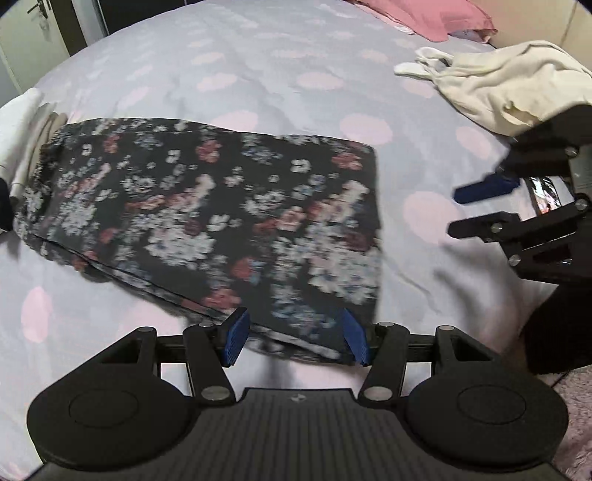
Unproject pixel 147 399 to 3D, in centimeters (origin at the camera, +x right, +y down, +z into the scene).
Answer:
(-3.7, 3.7, 5.4)

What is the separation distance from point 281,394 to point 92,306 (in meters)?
0.27

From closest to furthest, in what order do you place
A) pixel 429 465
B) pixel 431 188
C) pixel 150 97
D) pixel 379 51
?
pixel 429 465, pixel 431 188, pixel 150 97, pixel 379 51

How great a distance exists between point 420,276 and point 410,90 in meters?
0.36

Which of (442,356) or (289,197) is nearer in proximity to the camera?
(442,356)

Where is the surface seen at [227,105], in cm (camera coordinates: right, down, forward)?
(-10.4, -21.5, 36.9)

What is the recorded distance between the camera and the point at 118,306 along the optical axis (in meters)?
0.23

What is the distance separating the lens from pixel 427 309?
0.752ft

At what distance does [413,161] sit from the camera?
0.32m

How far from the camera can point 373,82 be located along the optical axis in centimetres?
41.5

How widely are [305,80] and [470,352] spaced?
460mm

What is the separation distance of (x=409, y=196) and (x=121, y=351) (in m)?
0.30

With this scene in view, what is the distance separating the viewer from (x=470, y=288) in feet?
0.78

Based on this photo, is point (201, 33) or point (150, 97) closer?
point (150, 97)

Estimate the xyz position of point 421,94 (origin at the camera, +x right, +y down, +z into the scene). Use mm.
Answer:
(223, -275, 406)

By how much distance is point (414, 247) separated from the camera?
0.843ft

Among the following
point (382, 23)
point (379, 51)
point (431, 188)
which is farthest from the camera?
point (382, 23)

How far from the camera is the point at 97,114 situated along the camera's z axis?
40.0cm

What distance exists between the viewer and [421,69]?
44.8 cm

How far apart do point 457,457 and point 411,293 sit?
0.21 meters

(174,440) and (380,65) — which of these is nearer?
(174,440)

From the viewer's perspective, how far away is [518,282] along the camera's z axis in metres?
0.24

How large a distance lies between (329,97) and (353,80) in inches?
3.38
